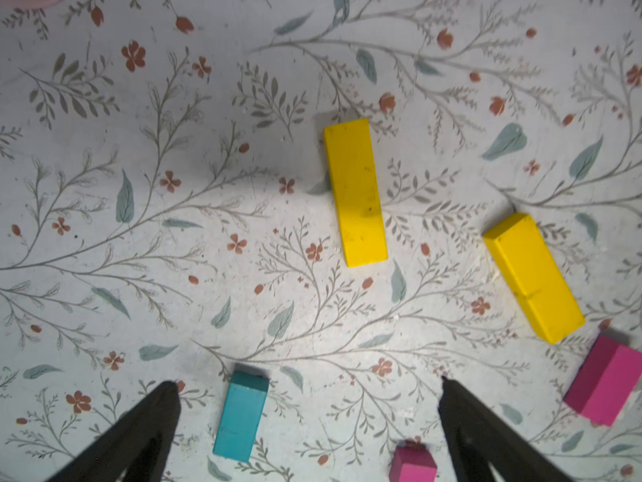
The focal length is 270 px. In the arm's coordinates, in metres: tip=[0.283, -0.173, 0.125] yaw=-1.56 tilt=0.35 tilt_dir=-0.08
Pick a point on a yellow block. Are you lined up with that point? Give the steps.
Yellow block: at (356, 191)
Going straight down, the gripper lands at: (302, 294)
Error right in the image ≈ 0.036 m
Error up in the image ≈ 0.070 m
Image right, in the arm's axes = (cos(yaw), sin(yaw)) = (cos(-1.56), sin(-1.56)) = (0.011, -1.000)
Image up, in the arm's axes = (-sin(yaw), cos(yaw)) = (1.000, 0.011)
Move = error right × image right + error up × image up = 0.036 × (0.011, -1.000) + 0.070 × (1.000, 0.011) = (0.070, -0.035) m
Goal = tip + move = (0.283, -0.173) + (0.070, -0.035) = (0.353, -0.208) m
Length of the move = √(0.070² + (-0.035)²) = 0.078 m
Lined up (within 0.02 m)? 0.078 ≥ 0.02, so no
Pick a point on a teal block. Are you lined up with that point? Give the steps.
Teal block: at (241, 417)
Going straight down, the gripper lands at: (302, 294)
Error right in the image ≈ -0.046 m
Error up in the image ≈ -0.085 m
Image right, in the arm's axes = (cos(yaw), sin(yaw)) = (cos(-1.56), sin(-1.56)) = (0.011, -1.000)
Image up, in the arm's axes = (-sin(yaw), cos(yaw)) = (1.000, 0.011)
Move = error right × image right + error up × image up = -0.046 × (0.011, -1.000) + (-0.085) × (1.000, 0.011) = (-0.086, 0.045) m
Goal = tip + move = (0.283, -0.173) + (-0.086, 0.045) = (0.197, -0.128) m
Length of the move = √((-0.086)² + 0.045²) = 0.097 m
Lined up (within 0.02 m)? 0.097 ≥ 0.02, so no
